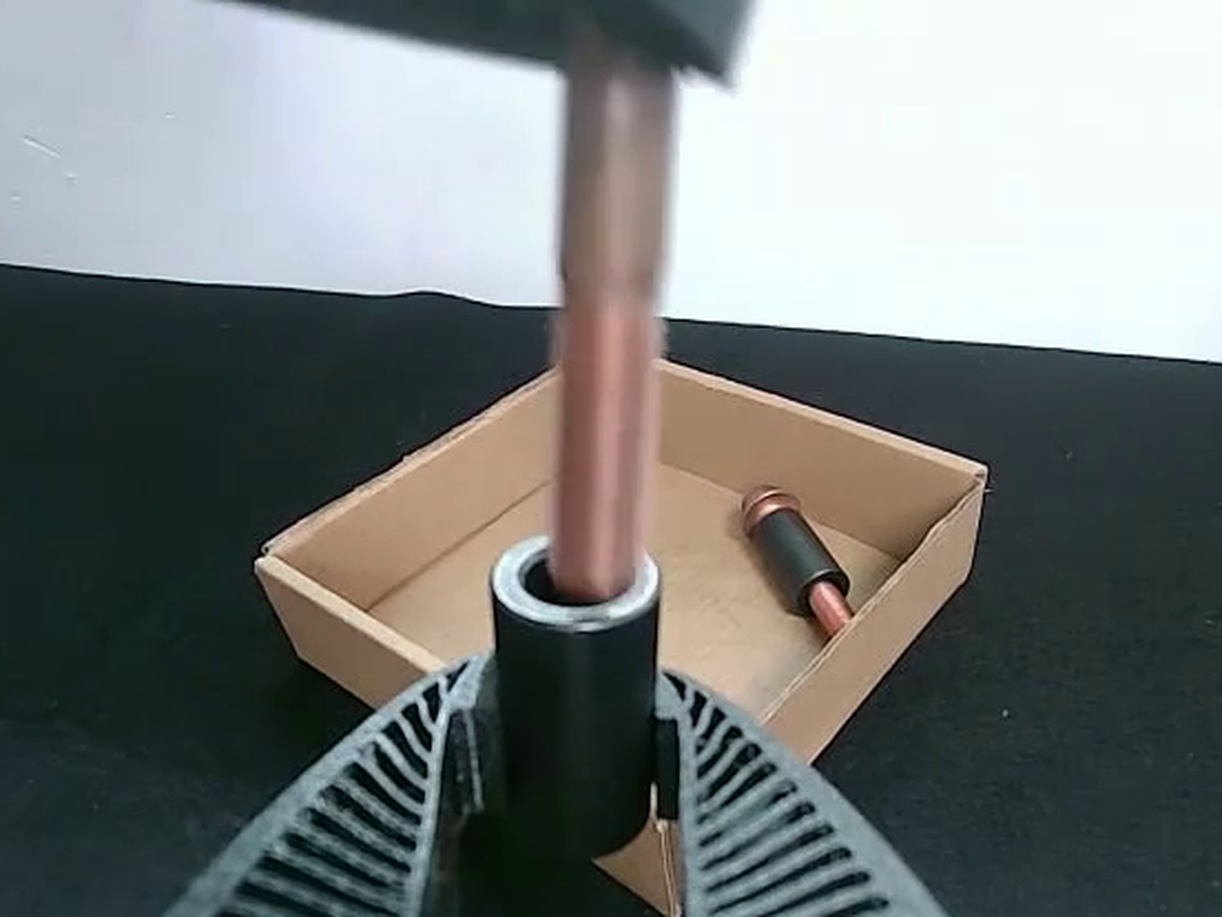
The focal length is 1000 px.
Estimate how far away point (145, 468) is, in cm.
42.5
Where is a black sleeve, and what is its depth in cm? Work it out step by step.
Position in the image: (572, 685)
Edge pixels: (498, 695), (655, 700)
Apparent size = √((655 − 498)² + (700 − 695)²) = 157 px
Physical size ≈ 1.8 cm
Depth = focal length × physical size / apparent size = 1000 × 1.8 / 157 = 11.5 cm
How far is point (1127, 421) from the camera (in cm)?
43.9
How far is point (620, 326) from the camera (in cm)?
9.2
